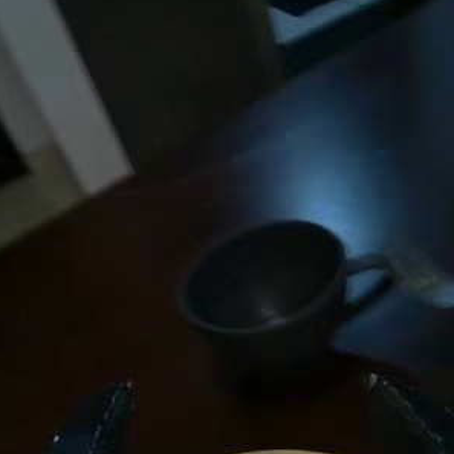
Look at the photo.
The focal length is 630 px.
> how far away is the grey cup from the camera in this shot
(in m) Answer in JSON.
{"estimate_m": 0.371}
> Measure the width of the grey cup from the image. (in m) Answer in JSON.
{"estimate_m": 0.089}
